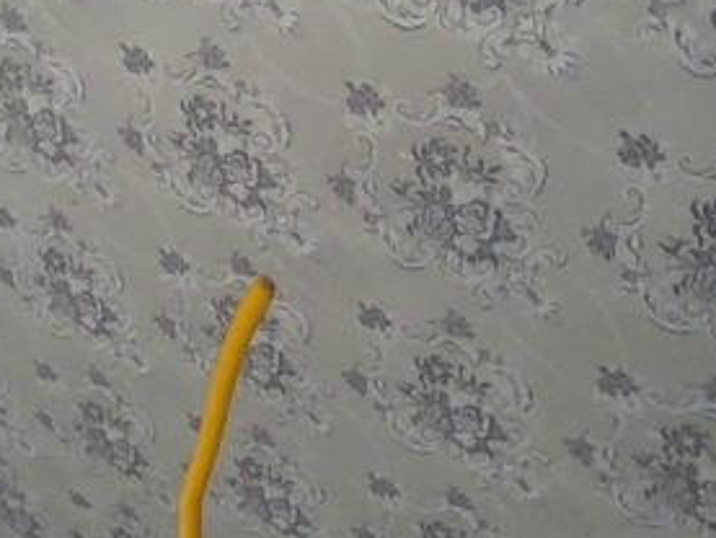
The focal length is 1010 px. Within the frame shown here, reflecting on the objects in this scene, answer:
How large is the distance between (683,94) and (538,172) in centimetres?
4.8

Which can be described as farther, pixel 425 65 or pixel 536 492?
pixel 536 492

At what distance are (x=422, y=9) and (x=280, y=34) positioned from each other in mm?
49

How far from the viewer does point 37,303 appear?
45.4 cm

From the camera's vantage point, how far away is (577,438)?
38.1cm

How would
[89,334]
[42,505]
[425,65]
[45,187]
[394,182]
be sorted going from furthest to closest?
1. [42,505]
2. [89,334]
3. [45,187]
4. [394,182]
5. [425,65]

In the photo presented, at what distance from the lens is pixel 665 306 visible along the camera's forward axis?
341 millimetres

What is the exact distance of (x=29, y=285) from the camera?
448 millimetres

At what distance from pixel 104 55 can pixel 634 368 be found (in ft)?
0.710

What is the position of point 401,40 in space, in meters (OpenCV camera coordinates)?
(0.013, -0.071, 0.324)

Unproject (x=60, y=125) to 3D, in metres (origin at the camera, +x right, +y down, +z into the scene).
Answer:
(-0.118, -0.058, 0.393)

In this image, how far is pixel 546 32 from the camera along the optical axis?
308mm

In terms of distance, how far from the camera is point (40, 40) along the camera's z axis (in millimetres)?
374

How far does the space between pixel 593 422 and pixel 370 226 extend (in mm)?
105

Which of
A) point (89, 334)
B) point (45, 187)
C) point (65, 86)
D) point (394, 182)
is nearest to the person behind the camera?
point (394, 182)

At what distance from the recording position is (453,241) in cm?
35.7

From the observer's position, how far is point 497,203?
0.343 meters

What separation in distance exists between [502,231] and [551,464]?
0.100m

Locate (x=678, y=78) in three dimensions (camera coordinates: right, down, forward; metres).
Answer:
(0.088, -0.053, 0.302)

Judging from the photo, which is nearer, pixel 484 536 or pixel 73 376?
pixel 484 536

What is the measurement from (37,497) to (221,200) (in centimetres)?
25.3

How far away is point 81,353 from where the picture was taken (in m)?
0.460
